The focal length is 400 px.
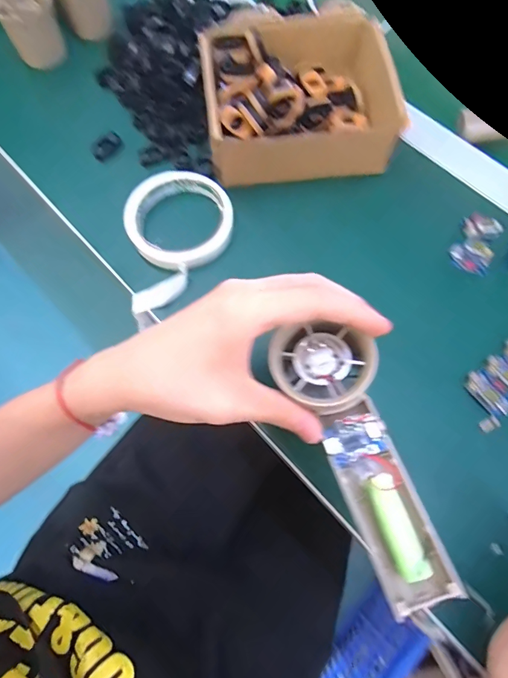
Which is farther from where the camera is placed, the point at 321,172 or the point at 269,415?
the point at 321,172

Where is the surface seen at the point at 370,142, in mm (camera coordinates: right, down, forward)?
(102, -172, 351)

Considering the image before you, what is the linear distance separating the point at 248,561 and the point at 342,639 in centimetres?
58.2

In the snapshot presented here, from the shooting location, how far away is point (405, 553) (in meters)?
0.203

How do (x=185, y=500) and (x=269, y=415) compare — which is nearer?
(x=269, y=415)

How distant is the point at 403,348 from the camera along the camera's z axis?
0.379 m

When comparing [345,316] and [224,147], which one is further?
[224,147]

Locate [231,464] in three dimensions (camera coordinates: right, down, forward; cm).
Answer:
(-2.3, 12.9, 41.4)

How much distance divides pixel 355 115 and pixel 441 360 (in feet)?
0.816

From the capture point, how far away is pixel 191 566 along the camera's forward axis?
0.384 meters

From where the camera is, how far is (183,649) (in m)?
0.348

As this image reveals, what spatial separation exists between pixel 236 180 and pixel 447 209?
0.195 m

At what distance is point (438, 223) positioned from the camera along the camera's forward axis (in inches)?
14.69

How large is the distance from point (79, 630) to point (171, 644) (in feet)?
0.258

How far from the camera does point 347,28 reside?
38.9cm

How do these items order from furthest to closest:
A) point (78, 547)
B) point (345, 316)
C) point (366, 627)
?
1. point (366, 627)
2. point (78, 547)
3. point (345, 316)

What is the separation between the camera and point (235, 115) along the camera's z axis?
367 mm

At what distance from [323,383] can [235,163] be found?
0.727 ft

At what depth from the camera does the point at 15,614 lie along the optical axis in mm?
327

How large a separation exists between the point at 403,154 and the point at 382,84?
0.204 ft

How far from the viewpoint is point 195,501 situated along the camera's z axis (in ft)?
1.303

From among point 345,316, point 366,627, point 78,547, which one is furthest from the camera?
point 366,627

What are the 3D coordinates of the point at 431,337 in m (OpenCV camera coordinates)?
(0.162, -0.001, 0.370)
